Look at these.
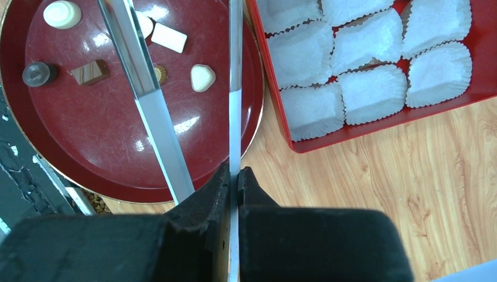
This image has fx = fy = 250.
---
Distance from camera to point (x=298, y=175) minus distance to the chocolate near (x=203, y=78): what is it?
~67 mm
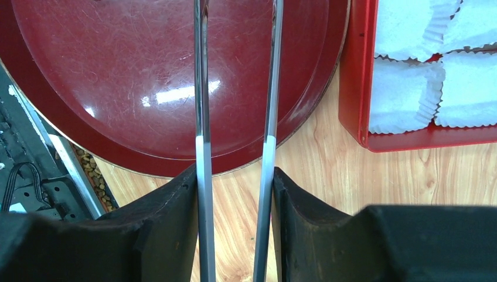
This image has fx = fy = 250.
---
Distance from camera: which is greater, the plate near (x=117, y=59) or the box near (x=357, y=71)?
The plate
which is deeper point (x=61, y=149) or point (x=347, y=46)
Point (x=61, y=149)
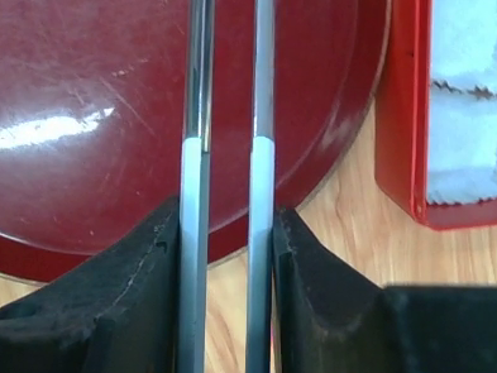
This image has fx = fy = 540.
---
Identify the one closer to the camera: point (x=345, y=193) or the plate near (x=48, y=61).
The plate near (x=48, y=61)
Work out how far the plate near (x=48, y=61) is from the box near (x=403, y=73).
~186 mm
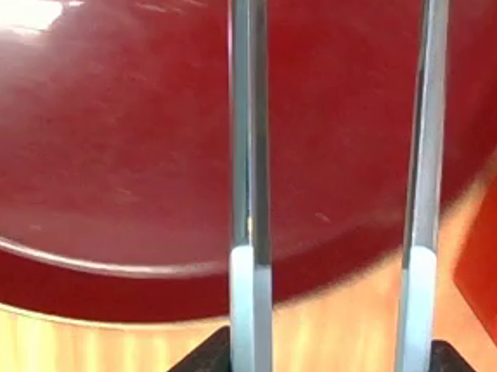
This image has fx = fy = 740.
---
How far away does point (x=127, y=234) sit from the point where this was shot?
~304 mm
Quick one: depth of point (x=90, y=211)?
~299 mm
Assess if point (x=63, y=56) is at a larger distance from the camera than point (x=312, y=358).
Nope
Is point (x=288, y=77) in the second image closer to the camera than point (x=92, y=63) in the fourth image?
Yep
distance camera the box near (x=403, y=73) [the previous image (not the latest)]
~273 mm
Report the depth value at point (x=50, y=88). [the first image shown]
~309 mm
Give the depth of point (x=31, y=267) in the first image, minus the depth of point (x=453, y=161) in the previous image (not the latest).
-304 mm
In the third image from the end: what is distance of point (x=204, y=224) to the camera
~121 mm
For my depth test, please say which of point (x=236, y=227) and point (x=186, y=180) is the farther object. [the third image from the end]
Point (x=236, y=227)
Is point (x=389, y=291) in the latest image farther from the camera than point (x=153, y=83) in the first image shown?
Yep
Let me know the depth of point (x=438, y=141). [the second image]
~211 mm
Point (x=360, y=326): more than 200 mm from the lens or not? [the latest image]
Yep
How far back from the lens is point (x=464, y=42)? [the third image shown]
~310 mm
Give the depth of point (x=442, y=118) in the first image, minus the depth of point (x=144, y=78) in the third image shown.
54 mm
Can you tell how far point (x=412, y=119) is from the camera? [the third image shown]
~268 mm
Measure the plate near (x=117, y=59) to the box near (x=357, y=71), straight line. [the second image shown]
~215 mm
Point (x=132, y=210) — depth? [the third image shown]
~318 mm
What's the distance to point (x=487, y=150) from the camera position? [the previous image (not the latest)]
~331 mm
